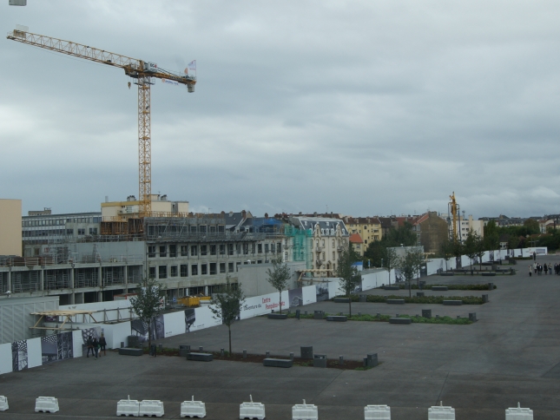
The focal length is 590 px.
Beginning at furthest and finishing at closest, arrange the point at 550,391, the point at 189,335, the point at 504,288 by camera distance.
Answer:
the point at 504,288
the point at 189,335
the point at 550,391

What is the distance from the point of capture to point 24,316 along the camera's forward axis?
1337 inches

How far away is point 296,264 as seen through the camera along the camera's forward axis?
6554cm

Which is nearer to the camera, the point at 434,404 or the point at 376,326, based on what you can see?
the point at 434,404

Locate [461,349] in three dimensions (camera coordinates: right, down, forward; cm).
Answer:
(952, 732, 3101)

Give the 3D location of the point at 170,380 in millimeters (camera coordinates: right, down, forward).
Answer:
(-4917, 7676, 26734)

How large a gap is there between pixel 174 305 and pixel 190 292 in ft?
75.4

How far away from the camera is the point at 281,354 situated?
105ft

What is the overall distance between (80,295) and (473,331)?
43170 millimetres

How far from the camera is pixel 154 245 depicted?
244 ft

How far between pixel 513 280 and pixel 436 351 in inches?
1568

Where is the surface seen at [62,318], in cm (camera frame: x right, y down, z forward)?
(-1354, 680, 3717)

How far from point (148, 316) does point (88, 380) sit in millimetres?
7047

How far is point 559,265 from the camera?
7040 centimetres

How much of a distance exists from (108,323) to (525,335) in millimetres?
25680

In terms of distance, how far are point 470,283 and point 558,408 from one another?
4732 cm

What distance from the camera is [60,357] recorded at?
32306 millimetres

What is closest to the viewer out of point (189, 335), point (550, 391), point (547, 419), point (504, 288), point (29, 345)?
point (547, 419)

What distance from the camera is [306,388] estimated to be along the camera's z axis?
2444cm

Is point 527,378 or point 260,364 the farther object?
point 260,364

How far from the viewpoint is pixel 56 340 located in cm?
3218

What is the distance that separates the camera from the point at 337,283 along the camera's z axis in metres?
60.0

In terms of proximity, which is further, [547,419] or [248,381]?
[248,381]
